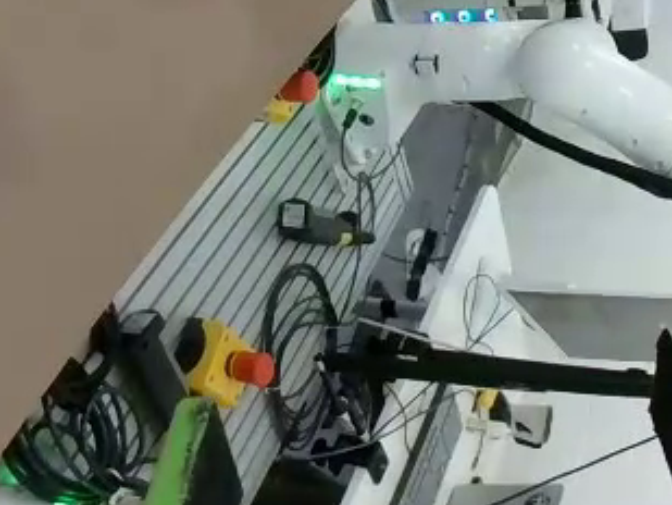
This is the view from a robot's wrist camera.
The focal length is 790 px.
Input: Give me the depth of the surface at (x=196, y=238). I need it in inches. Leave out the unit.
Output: 35.0
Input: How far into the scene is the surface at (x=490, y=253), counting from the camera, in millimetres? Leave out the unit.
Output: 1470
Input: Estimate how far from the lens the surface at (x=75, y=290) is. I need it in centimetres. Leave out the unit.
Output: 55.0
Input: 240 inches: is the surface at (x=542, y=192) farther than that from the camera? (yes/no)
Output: no
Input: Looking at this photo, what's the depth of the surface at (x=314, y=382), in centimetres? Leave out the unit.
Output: 115.7
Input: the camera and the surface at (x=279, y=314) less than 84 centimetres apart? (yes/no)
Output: no
